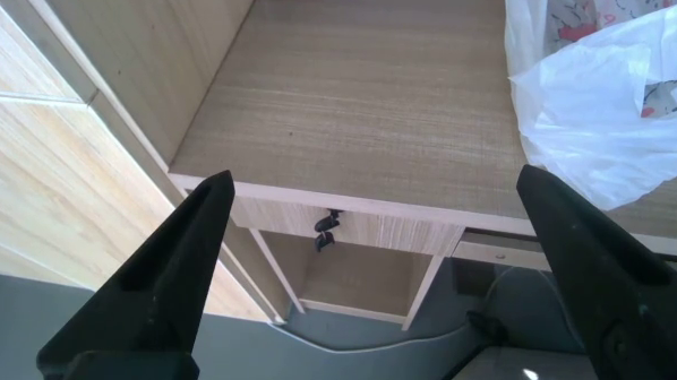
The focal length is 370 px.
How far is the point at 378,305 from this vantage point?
860 millimetres

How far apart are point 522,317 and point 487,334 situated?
106mm

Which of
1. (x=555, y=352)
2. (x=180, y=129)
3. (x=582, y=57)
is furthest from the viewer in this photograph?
(x=555, y=352)

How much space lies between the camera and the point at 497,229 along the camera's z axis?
352mm

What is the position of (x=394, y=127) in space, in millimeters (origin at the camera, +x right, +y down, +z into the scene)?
(60, -67, 396)

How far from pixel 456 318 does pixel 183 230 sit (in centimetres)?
96.8

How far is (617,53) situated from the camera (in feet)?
0.781

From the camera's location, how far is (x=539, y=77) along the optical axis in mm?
281

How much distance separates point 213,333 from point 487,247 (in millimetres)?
787

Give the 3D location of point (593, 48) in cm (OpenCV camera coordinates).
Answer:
(16.8, -9.4, 24.3)

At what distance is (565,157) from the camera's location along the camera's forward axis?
1.051ft

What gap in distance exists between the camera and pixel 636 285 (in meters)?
0.075

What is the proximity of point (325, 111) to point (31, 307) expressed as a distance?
44.41 inches

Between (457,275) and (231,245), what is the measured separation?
0.677 metres

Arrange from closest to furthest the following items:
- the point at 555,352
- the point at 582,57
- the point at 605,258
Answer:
1. the point at 605,258
2. the point at 582,57
3. the point at 555,352

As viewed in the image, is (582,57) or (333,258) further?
(333,258)

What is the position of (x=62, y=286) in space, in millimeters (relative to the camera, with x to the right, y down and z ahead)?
(-793, 279, 1049)

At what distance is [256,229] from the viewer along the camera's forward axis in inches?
21.40

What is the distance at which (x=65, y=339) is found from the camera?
0.068m

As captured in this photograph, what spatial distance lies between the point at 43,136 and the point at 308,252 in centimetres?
64.5

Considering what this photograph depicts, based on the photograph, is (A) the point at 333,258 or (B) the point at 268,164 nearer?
(B) the point at 268,164

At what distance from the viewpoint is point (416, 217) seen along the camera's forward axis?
0.358m
